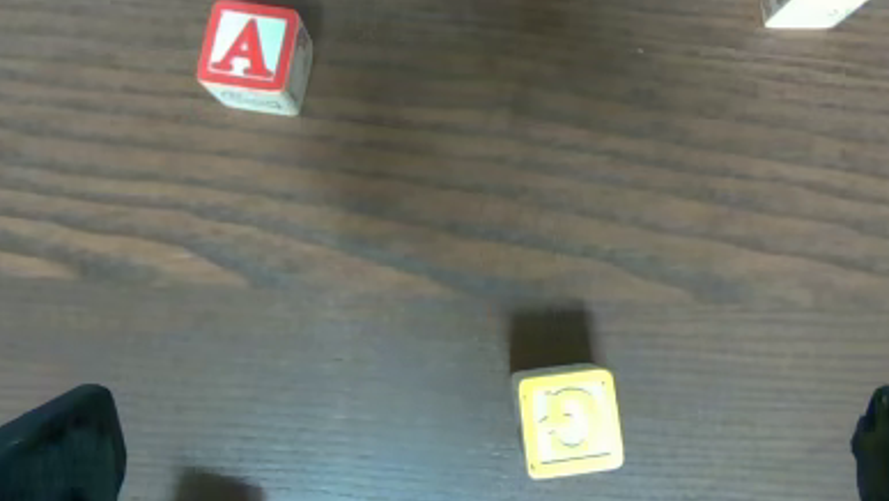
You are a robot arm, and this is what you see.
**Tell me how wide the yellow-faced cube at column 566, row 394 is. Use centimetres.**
3.0 cm

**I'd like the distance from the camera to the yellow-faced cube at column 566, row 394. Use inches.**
9.2 in

